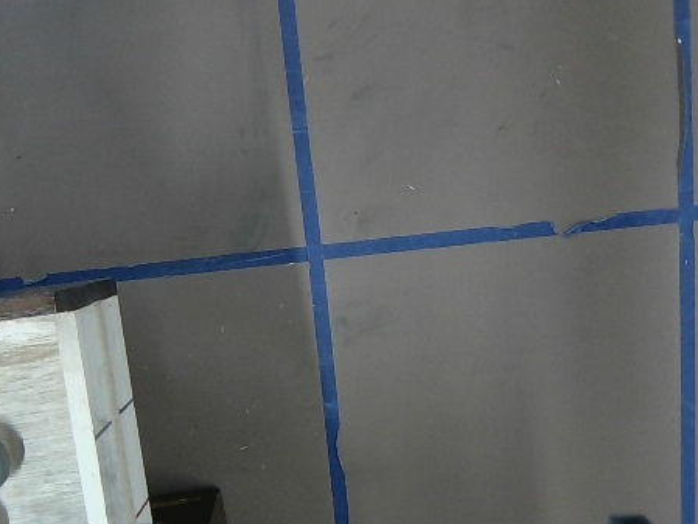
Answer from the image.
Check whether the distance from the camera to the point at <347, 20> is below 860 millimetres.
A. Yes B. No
A

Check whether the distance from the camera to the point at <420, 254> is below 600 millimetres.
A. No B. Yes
B

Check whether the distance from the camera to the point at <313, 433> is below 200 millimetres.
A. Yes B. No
B

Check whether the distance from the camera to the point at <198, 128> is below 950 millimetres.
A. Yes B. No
A

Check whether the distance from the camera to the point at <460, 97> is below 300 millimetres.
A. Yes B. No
B

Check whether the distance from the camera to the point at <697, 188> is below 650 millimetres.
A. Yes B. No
A

